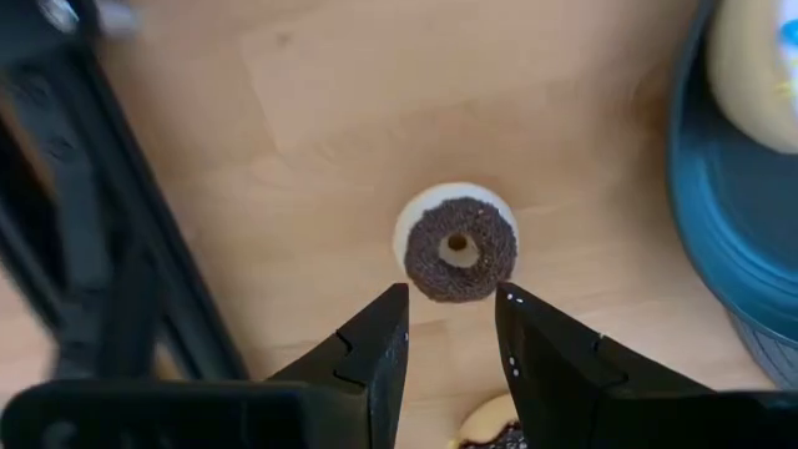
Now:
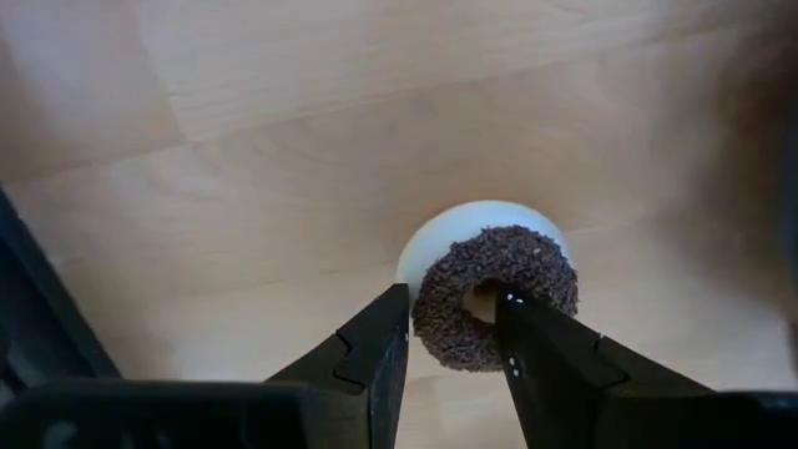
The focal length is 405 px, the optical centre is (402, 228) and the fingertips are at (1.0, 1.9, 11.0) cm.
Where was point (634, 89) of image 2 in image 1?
[574, 106]
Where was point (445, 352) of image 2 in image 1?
[429, 287]
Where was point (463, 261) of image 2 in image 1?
[431, 221]
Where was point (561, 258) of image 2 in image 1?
[499, 217]
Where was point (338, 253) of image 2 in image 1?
[370, 226]
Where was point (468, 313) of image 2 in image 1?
[442, 261]
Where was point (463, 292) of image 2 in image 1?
[436, 244]
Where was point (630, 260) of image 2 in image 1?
[573, 228]
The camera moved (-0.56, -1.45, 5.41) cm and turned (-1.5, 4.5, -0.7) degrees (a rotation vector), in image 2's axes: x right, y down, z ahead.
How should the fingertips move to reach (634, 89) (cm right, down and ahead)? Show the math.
In image 1: (574, 106)
Lens distortion: small
With the camera's turn undone = (574, 106) rotated by (1.5, -4.5, 0.7) degrees = (540, 100)
Parallax in x = 540 - 634 = -94 px
Pixels from centre = 540 - 402 = 138 px
Depth = (focal length * move right - pixels from centre * move ahead) / parallax = (405 * (-0.56) - 138 * 5.41) / (-94) = (-226.8 - 746.58) / (-94) = -973.38 / (-94) = 10.4 cm
Right of the camera = (x - centre x) * depth / focal length = (634 - 402) * 10.4 / 405 = 6.0 cm
Down from the camera = (y - centre y) * depth / focal length = (89 - 228) * 10.4 / 405 = -3.6 cm
From the fingertips = (right, down, depth) - fingertips = (6.0, -3.6, 10.4) - (1.0, 1.9, 11.0) = (5.0, -5.5, -0.6) cm
Would closing now pinch that exact spot? no
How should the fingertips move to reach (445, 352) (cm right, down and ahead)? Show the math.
In image 1: (429, 287)
Lens distortion: small
With the camera's turn undone = (429, 287) rotated by (1.5, -4.5, 0.7) degrees = (396, 276)
Parallax in y = 276 - 352 = -76 px
Pixels from centre = 276 - 228 = 48 px
Depth = (focal length * move down - pixels from centre * move ahead) / parallax = (405 * (-1.45) - 48 * 5.41) / (-76) = (-587.25 - 259.68) / (-76) = -846.93 / (-76) = 11.1 cm
Right of the camera = (x - centre x) * depth / focal length = (445 - 402) * 11.1 / 405 = 1.2 cm
Down from the camera = (y - centre y) * depth / focal length = (352 - 228) * 11.1 / 405 = 3.4 cm
From the fingertips = (right, down, depth) - fingertips = (1.2, 3.4, 11.1) - (1.0, 1.9, 11.0) = (0.2, 1.5, 0.1) cm
Would closing now pinch that exact spot? maybe
